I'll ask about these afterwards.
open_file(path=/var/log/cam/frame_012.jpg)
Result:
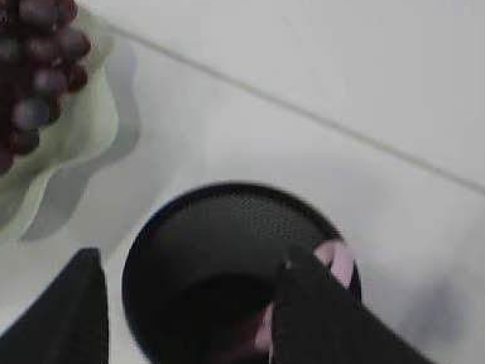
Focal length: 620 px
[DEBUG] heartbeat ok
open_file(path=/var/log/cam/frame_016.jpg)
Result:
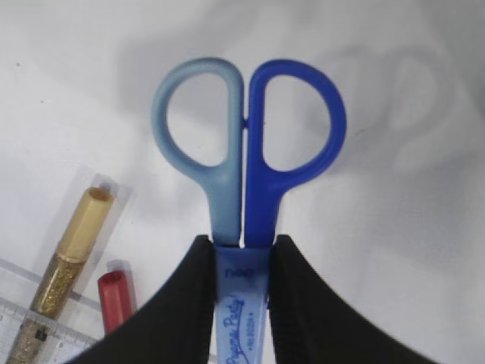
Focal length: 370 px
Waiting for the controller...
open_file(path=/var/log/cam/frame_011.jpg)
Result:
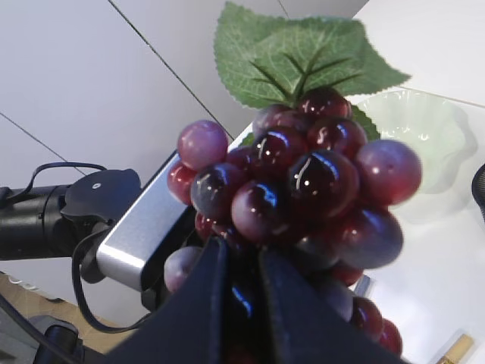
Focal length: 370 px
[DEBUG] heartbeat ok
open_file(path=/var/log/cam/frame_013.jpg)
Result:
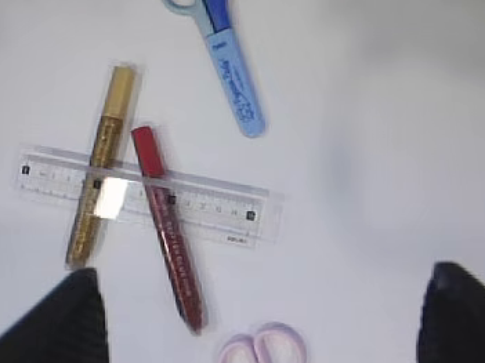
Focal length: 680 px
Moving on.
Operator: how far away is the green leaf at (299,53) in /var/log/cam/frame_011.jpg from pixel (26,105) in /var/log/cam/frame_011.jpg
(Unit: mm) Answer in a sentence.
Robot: A straight line from pixel (26,105) in /var/log/cam/frame_011.jpg to the green leaf at (299,53) in /var/log/cam/frame_011.jpg would be 1115mm long.
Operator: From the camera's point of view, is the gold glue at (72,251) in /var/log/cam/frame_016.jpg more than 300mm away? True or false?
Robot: False.
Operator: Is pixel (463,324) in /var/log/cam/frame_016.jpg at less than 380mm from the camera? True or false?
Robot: True.
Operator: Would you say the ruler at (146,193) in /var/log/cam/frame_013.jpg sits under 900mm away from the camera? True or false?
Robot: True.
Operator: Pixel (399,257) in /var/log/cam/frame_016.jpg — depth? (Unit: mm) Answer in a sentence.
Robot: Pixel (399,257) in /var/log/cam/frame_016.jpg is at a depth of 162mm.
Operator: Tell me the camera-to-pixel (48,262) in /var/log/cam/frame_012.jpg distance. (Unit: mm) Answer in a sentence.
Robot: Measured from the camera, pixel (48,262) in /var/log/cam/frame_012.jpg is 329mm away.
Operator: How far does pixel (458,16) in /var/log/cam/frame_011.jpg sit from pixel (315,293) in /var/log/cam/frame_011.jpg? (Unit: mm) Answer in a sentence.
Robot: Measured point to point, pixel (315,293) in /var/log/cam/frame_011.jpg and pixel (458,16) in /var/log/cam/frame_011.jpg are 823mm apart.
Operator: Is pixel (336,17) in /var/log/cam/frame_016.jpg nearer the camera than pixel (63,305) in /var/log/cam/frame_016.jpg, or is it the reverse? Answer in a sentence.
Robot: Of pixel (336,17) in /var/log/cam/frame_016.jpg and pixel (63,305) in /var/log/cam/frame_016.jpg, the shallower in depth is pixel (336,17) in /var/log/cam/frame_016.jpg.
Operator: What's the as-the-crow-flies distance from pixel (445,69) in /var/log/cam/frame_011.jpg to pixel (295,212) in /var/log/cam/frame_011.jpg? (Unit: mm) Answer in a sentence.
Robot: The direct distance between pixel (445,69) in /var/log/cam/frame_011.jpg and pixel (295,212) in /var/log/cam/frame_011.jpg works out to 681mm.
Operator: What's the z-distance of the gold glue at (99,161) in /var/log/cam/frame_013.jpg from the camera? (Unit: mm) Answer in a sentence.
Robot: The estimated depth of the gold glue at (99,161) in /var/log/cam/frame_013.jpg from the camera is 426mm.
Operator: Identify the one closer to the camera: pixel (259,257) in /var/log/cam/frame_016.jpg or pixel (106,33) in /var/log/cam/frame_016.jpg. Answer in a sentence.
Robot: Between pixel (259,257) in /var/log/cam/frame_016.jpg and pixel (106,33) in /var/log/cam/frame_016.jpg, the one that comes first in depth is pixel (259,257) in /var/log/cam/frame_016.jpg.
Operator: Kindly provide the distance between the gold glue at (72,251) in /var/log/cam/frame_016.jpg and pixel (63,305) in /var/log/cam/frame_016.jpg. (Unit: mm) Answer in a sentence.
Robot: The estimated distance from pixel (63,305) in /var/log/cam/frame_016.jpg to the gold glue at (72,251) in /var/log/cam/frame_016.jpg is 33mm.
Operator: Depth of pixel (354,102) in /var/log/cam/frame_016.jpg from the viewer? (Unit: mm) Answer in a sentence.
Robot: Looking through the camera, pixel (354,102) in /var/log/cam/frame_016.jpg is about 144mm away.
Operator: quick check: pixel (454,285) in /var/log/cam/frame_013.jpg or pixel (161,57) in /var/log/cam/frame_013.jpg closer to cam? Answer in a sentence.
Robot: Measured from the camera, the closer of pixel (454,285) in /var/log/cam/frame_013.jpg and pixel (161,57) in /var/log/cam/frame_013.jpg is pixel (454,285) in /var/log/cam/frame_013.jpg.
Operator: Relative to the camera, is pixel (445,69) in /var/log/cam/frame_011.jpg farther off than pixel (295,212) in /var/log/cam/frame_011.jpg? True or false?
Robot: True.
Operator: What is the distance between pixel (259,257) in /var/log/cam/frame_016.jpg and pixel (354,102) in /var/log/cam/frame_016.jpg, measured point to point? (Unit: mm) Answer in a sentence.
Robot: distance from pixel (259,257) in /var/log/cam/frame_016.jpg to pixel (354,102) in /var/log/cam/frame_016.jpg is roughly 72mm
